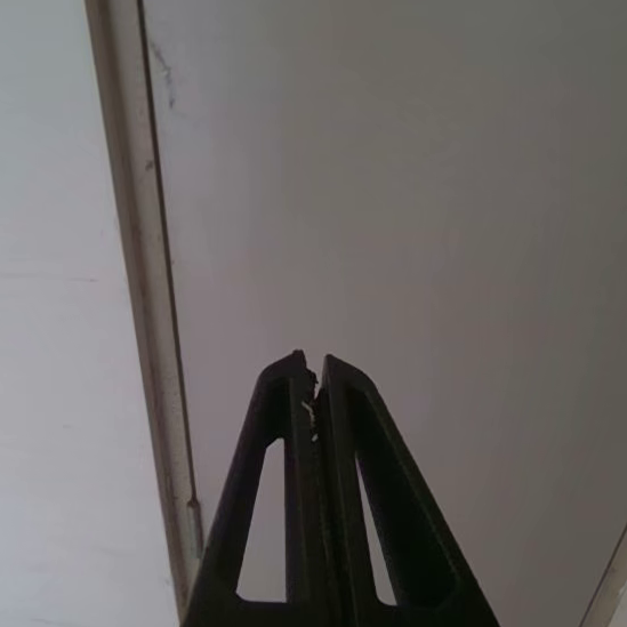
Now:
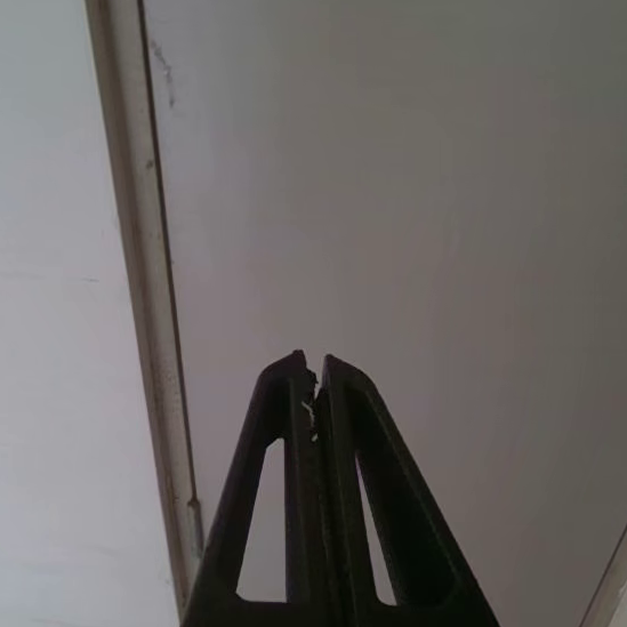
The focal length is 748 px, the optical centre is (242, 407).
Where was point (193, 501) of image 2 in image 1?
[193, 502]
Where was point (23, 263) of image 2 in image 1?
[22, 263]
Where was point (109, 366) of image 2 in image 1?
[108, 366]
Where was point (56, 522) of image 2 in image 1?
[55, 522]
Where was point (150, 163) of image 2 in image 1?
[149, 164]
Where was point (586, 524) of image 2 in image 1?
[586, 525]
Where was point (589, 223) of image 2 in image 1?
[589, 223]
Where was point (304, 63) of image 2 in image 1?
[303, 63]
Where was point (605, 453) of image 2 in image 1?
[605, 454]
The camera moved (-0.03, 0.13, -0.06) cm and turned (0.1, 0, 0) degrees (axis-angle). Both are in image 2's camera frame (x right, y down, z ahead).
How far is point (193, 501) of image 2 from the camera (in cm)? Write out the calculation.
In image 1: (193, 502)
Lens distortion: small
Without the rotation = (193, 502) rotated by (-0.1, 0, 0) degrees = (193, 503)
Disparity in y = 503 − 501 = 2 px, too small to triangulate
Depth ≈ 94.2 cm
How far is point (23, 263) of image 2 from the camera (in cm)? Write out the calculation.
In image 1: (22, 263)
Lens distortion: small
Without the rotation = (22, 263) rotated by (-0.1, 0, 0) degrees = (22, 264)
Disparity in x = 22 − 23 = -1 px, too small to triangulate
Depth ≈ 70.5 cm
